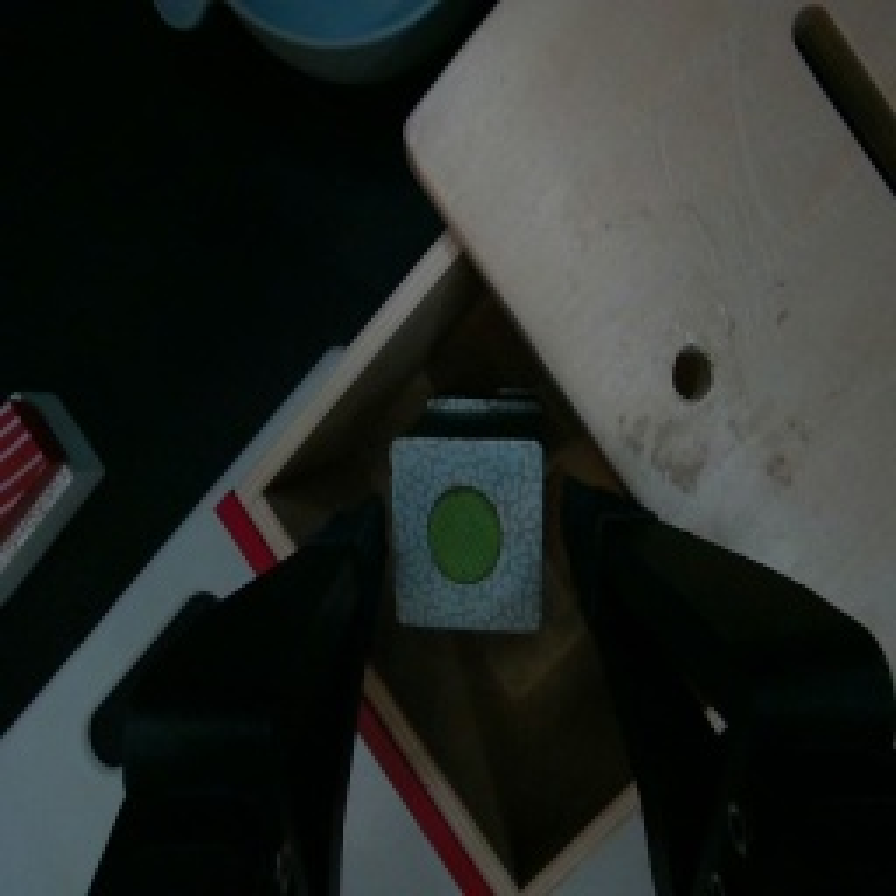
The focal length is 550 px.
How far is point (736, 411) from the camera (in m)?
0.116
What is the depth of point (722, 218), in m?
0.114
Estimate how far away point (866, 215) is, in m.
0.112
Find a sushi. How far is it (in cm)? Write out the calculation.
Pixel: (467, 533)
Edges: (393, 514), (540, 514)
Span in the image = 540 - 393 = 147 px
Physical span ≈ 3.6 cm
Depth = focal length × physical span / span in the image = 550 × 3.6 / 147 = 13.5 cm
